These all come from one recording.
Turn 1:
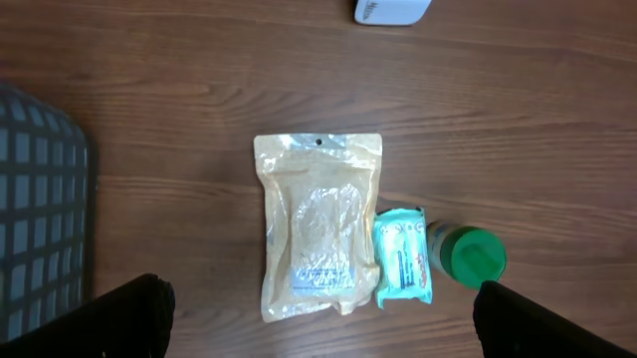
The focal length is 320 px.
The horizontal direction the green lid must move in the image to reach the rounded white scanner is left.
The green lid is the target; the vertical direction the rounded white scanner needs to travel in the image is down.
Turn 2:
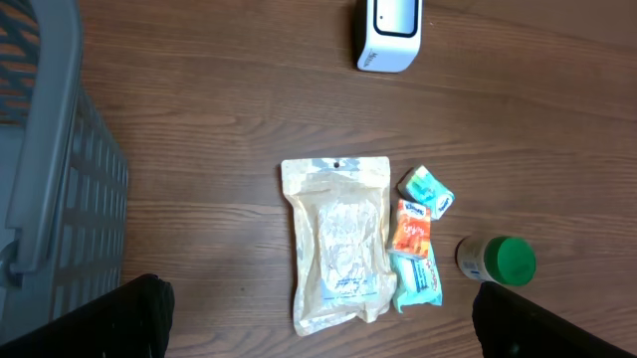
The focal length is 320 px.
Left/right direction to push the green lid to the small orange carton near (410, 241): left.
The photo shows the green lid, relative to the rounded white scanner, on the right.
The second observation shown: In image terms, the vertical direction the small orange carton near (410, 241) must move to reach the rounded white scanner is up.
